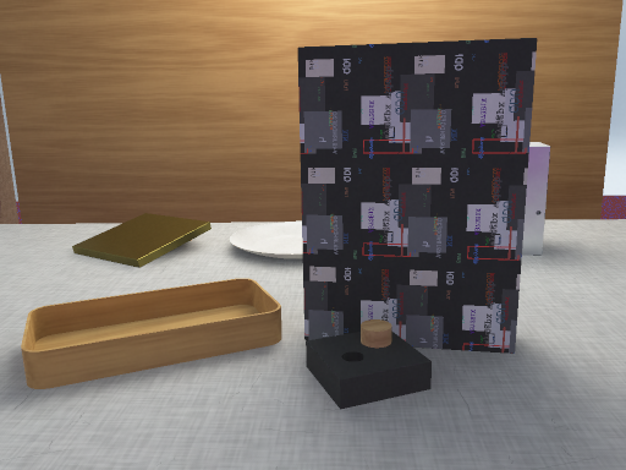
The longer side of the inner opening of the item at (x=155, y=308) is 20.1 centimetres.
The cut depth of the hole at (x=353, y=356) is 0.7 centimetres.
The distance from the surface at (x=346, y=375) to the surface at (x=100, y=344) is 19.0 centimetres.
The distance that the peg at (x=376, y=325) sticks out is 1.3 centimetres.
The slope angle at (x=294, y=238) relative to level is 2°.
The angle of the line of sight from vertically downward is 77°.
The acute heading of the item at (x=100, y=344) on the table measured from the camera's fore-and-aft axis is 67°.
